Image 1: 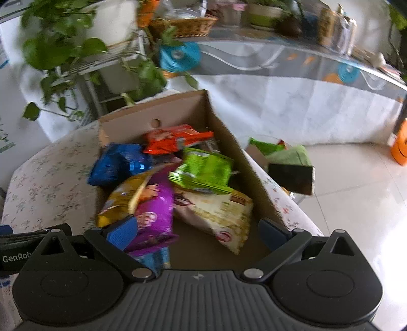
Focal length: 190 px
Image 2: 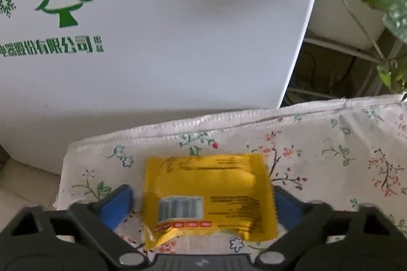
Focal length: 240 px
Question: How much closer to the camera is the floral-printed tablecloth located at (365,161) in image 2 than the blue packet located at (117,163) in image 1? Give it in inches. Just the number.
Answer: 1.8

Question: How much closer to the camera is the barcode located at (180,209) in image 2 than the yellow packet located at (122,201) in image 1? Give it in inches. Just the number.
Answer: 1.8

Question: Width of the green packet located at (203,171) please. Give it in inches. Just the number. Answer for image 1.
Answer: 2.4

